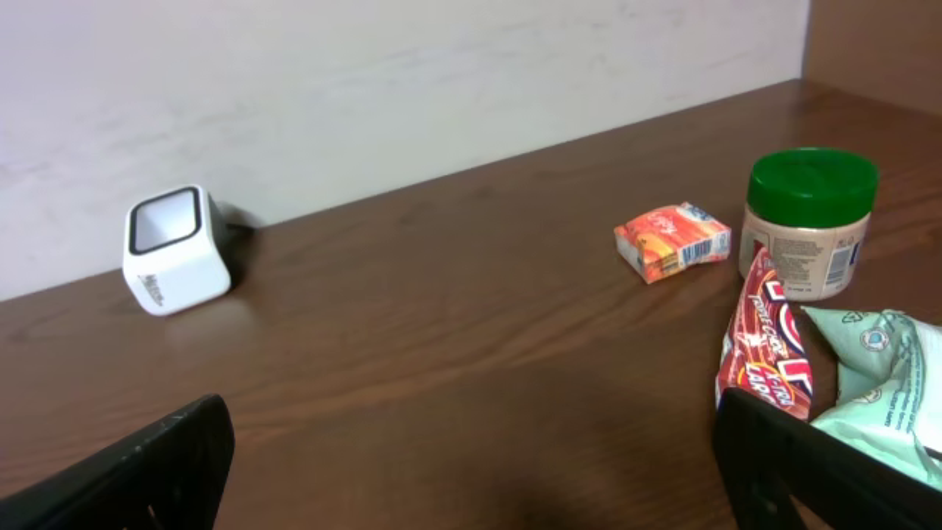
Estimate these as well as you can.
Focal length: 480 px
lateral move to align with the pale green packet at [885, 418] - 0.185 m to the right
the pale green packet at [885, 418] along-axis offset from the gripper tips - 0.091 m
